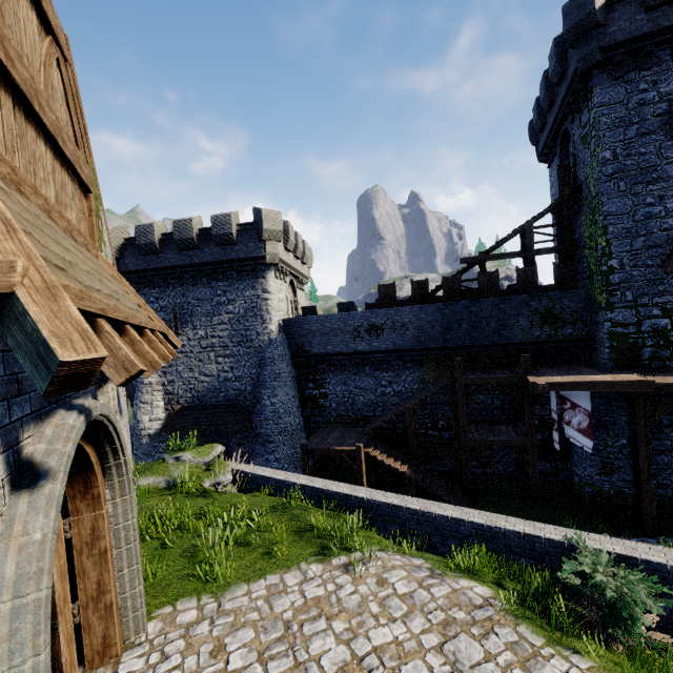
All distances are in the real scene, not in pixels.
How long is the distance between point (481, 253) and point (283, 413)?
15467mm

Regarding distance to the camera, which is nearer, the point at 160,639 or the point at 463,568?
the point at 160,639

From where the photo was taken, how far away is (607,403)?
15.2 meters

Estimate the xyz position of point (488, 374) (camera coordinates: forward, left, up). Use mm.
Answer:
(17375, -7846, -1982)

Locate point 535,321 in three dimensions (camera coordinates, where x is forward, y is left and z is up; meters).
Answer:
(18.41, -10.90, 0.83)

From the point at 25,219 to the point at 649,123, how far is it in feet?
71.8

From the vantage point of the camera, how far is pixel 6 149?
10.1ft

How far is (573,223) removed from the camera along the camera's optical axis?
1898 cm

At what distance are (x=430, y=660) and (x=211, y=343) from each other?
2003 cm

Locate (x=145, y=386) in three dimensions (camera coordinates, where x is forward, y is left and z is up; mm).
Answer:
(22172, 12576, -3291)

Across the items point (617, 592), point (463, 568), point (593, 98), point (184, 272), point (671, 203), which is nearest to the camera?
point (617, 592)

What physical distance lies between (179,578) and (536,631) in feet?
20.1

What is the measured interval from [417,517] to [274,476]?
4763 mm

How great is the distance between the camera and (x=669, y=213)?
578 inches

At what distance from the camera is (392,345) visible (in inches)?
816

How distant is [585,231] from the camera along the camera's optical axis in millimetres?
17406

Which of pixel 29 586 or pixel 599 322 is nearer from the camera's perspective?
pixel 29 586

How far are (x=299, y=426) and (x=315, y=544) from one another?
47.3 feet

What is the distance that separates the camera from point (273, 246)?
68.3ft

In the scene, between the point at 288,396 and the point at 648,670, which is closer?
the point at 648,670

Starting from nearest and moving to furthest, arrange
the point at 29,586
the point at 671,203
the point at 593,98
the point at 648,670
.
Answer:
1. the point at 29,586
2. the point at 648,670
3. the point at 671,203
4. the point at 593,98

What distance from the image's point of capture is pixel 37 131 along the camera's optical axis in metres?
3.78

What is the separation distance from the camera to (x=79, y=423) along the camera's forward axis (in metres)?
3.27
